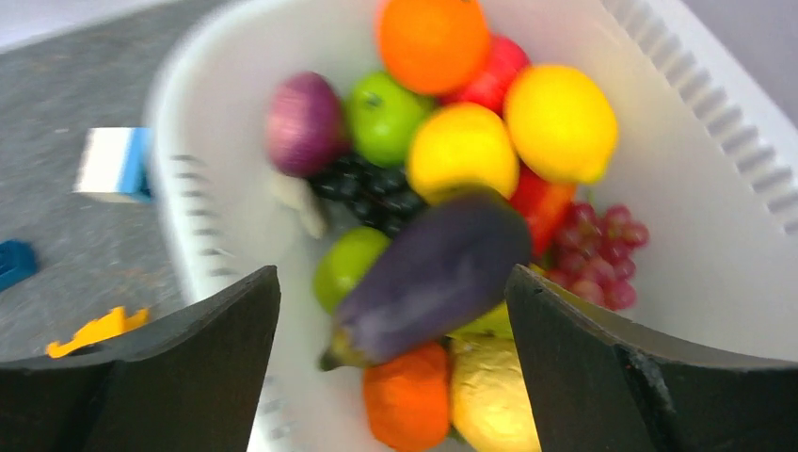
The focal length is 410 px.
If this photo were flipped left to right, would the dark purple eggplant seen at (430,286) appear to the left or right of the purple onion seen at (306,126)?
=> left
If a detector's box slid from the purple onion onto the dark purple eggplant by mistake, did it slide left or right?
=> right
